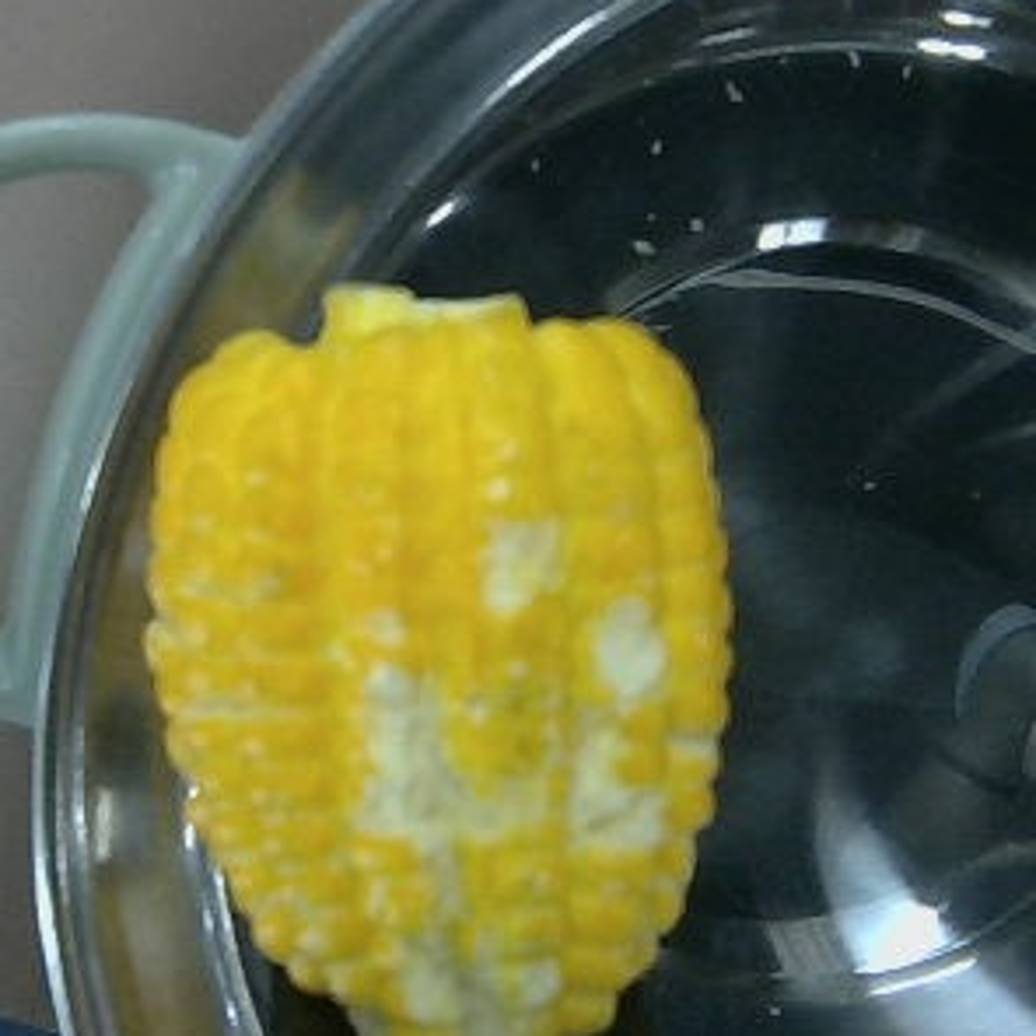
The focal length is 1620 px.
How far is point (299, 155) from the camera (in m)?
0.17
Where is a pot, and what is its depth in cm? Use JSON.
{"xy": [957, 61], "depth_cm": 24.5}
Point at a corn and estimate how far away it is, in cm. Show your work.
Location: (435, 638)
Edges: (182, 775), (707, 791)
Span in pixels = √((707 − 182)² + (791 − 775)²) = 525 px
Actual span ≈ 4.3 cm
Distance = focal length × actual span ÷ span in pixels = 1620 × 4.3 ÷ 525 = 13.3 cm
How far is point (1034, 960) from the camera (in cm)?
28.9
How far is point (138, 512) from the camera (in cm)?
17.9
